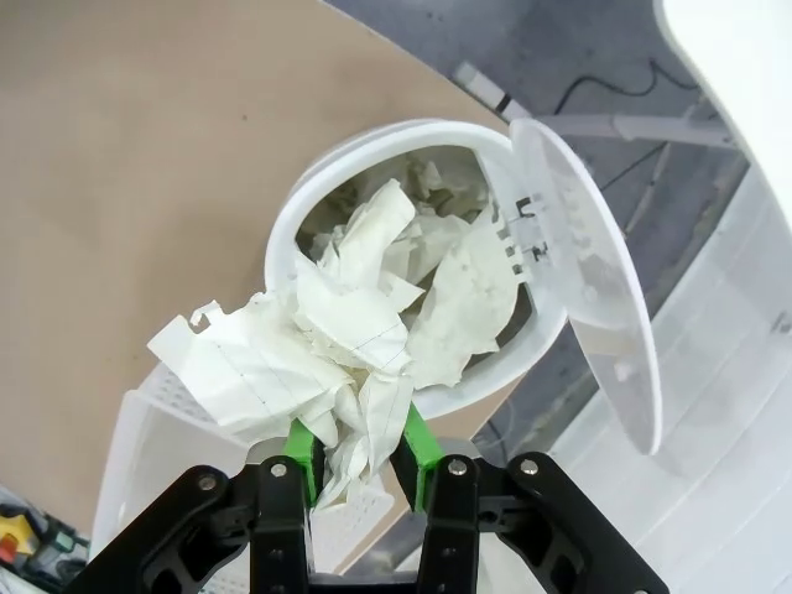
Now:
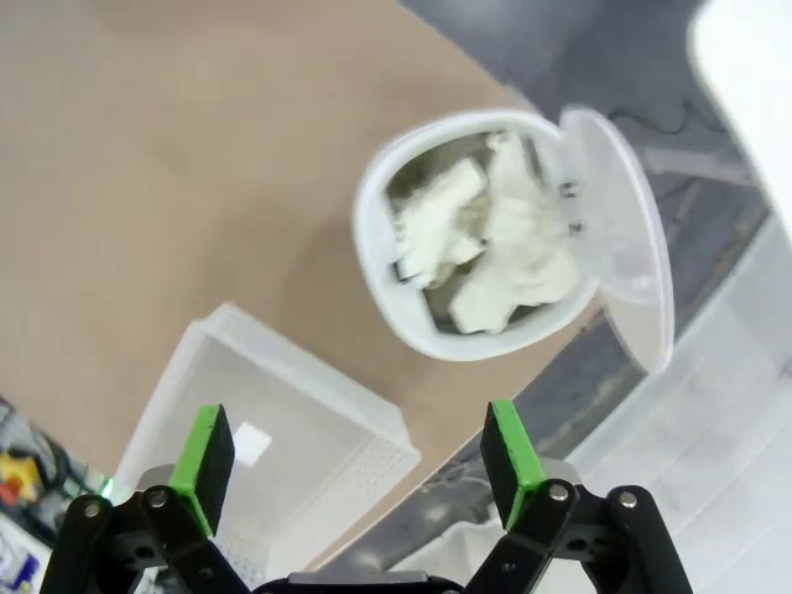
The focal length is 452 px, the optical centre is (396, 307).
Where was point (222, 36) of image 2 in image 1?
[118, 66]
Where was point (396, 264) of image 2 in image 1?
hidden
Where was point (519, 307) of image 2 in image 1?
[473, 356]
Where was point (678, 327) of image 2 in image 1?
[665, 291]
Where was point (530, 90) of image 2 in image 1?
[486, 66]
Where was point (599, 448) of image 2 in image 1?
[597, 422]
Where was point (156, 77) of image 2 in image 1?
[58, 123]
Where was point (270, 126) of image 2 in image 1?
[181, 160]
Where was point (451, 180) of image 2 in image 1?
[375, 211]
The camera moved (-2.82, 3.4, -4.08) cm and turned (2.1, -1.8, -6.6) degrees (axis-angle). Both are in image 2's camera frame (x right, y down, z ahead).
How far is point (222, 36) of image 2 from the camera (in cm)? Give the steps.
Match in image 1: (118, 66)
Lens distortion: too large to triangulate
Depth by eye ≈ 29.2 cm
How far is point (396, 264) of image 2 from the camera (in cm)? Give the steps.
Match in image 1: hidden, so can't triangulate
Depth by eye ≈ 23.8 cm
